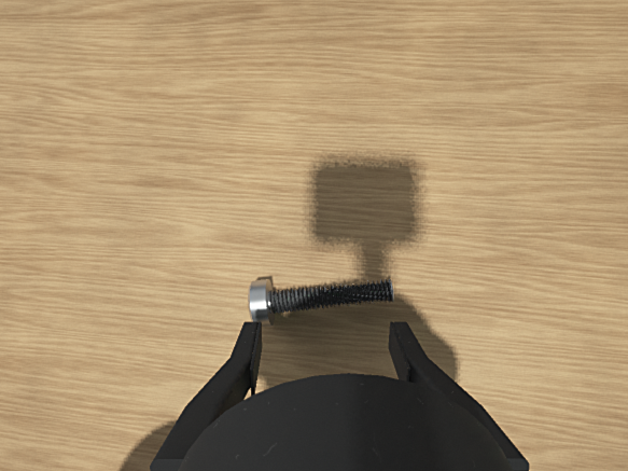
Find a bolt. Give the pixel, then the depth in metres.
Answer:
(310, 298), 0.215 metres

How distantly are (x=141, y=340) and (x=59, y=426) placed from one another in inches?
2.36

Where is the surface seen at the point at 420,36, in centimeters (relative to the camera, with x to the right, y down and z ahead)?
(6.1, -11.4, 25.3)

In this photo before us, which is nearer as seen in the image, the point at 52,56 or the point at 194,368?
the point at 194,368

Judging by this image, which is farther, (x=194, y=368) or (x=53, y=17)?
(x=53, y=17)

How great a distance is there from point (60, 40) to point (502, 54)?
26.7cm

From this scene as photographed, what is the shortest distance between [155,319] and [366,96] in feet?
0.551

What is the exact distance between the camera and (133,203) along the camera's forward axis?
0.251m

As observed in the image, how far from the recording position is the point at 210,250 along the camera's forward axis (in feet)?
0.790

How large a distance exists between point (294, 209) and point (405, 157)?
0.066 metres

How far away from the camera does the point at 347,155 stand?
0.243m

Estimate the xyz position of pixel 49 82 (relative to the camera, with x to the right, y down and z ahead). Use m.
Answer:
(-0.165, -0.095, 0.272)

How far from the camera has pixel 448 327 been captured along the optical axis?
0.221m

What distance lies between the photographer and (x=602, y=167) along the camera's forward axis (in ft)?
0.750

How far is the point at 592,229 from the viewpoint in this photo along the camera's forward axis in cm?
22.3

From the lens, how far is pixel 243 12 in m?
0.267

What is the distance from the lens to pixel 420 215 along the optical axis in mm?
233
